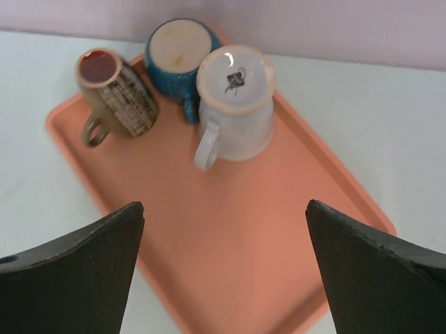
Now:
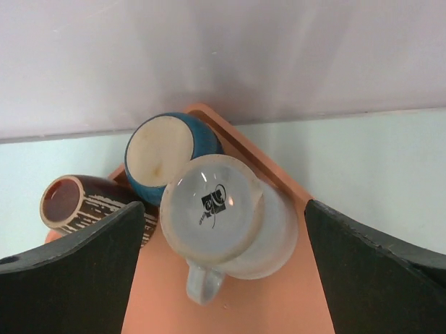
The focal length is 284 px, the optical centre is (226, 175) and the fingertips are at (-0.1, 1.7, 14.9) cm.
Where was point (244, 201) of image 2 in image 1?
[260, 79]
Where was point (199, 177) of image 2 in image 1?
[227, 60]
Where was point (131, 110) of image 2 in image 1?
[133, 18]
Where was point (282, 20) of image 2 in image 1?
out of view
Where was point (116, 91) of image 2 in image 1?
out of view
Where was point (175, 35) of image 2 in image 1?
out of view
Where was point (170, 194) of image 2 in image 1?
[206, 67]
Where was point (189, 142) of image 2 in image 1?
[207, 42]
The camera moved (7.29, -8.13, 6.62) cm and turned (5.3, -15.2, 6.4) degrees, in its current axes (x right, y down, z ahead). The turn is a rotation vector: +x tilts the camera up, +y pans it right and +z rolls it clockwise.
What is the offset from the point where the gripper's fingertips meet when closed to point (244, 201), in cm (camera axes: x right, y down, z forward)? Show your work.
Same point in image 1: (260, 79)
Lens distortion: small
With the camera's turn undone = (260, 79) rotated by (-5.3, 15.2, -6.4) degrees = (328, 95)
Parallax in y = 95 - 201 = -106 px
Pixels from centre = 95 - 175 = -80 px
Depth = (focal length * move down - pixels from centre * move ahead) / parallax = (284 * (-8.13) - (-80) * 6.62) / (-106) = (-2308.92 - (-529.6)) / (-106) = -1779.32 / (-106) = 16.8 cm
Right of the camera = (x - centre x) * depth / focal length = (244 - 226) * 16.8 / 284 = 1.1 cm
Down from the camera = (y - centre y) * depth / focal length = (201 - 175) * 16.8 / 284 = 1.5 cm
Offset = (right, down, depth) - fingertips = (1.1, 1.5, 16.8) - (-0.1, 1.7, 14.9) = (1.2, -0.2, 1.9) cm
Between the fingers? maybe
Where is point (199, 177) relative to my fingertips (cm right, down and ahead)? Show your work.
Same point in image 1: (227, 60)
Lens distortion: small
With the camera's turn undone = (227, 60) rotated by (-5.3, 15.2, -6.4) degrees = (291, 83)
Parallax in y = 83 - 177 = -94 px
Pixels from centre = 83 - 175 = -92 px
Depth = (focal length * move down - pixels from centre * move ahead) / parallax = (284 * (-8.13) - (-92) * 6.62) / (-94) = (-2308.92 - (-609.04)) / (-94) = -1699.88 / (-94) = 18.1 cm
Right of the camera = (x - centre x) * depth / focal length = (199 - 226) * 18.1 / 284 = -1.7 cm
Down from the camera = (y - centre y) * depth / focal length = (177 - 175) * 18.1 / 284 = 0.1 cm
Offset = (right, down, depth) - fingertips = (-1.7, 0.1, 18.1) - (-0.1, 1.7, 14.9) = (-1.6, -1.6, 3.2) cm
Between the fingers? no
